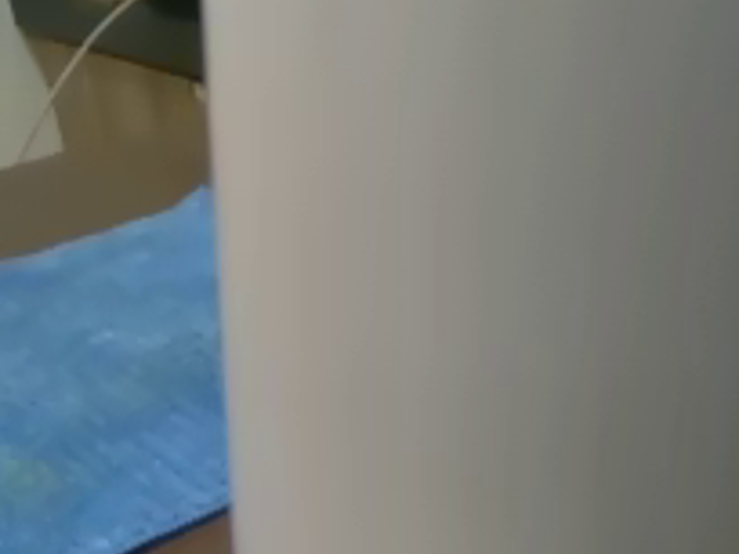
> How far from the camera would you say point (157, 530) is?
Around 39.0 cm
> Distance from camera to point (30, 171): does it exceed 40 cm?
Yes
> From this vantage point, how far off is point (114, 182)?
Around 75.7 cm
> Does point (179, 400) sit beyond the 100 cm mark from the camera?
No
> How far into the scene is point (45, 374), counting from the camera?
Around 51.0 cm
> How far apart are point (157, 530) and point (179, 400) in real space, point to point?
Around 8.7 cm
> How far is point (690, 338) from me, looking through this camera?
Around 5.7 cm
